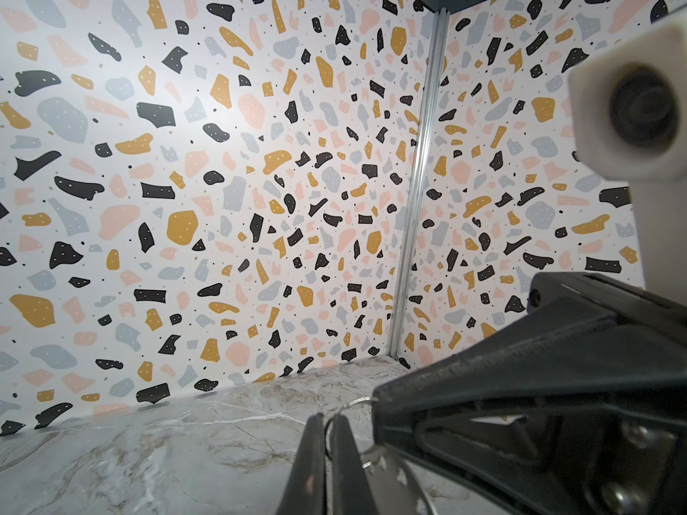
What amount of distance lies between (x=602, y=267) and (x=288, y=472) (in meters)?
0.669

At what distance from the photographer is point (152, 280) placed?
21.18 inches

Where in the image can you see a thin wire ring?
[328,439]

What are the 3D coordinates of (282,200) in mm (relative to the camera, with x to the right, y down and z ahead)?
(-144, -122, 674)

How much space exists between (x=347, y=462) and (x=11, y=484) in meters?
0.575

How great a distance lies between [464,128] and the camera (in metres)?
0.807

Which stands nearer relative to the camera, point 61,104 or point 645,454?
point 645,454

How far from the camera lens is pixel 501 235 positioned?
0.720m

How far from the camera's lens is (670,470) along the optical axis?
0.069 meters

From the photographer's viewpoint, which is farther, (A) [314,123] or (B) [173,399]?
(A) [314,123]

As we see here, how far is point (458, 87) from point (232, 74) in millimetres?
598

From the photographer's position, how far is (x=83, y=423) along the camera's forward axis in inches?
18.76

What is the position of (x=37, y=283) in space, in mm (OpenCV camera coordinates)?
(-494, 38, 441)

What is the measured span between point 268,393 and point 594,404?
65.2 centimetres

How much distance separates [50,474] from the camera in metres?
0.371

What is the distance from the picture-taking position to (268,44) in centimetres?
61.4

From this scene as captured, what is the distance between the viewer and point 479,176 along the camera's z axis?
30.33 inches

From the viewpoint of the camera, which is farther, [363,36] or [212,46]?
[363,36]
